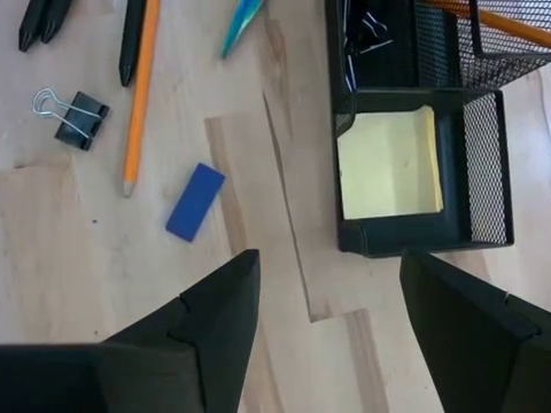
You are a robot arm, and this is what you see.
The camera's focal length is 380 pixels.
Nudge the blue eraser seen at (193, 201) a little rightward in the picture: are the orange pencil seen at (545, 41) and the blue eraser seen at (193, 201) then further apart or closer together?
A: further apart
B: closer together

B

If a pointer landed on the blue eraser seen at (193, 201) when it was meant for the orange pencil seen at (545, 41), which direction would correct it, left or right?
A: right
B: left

A

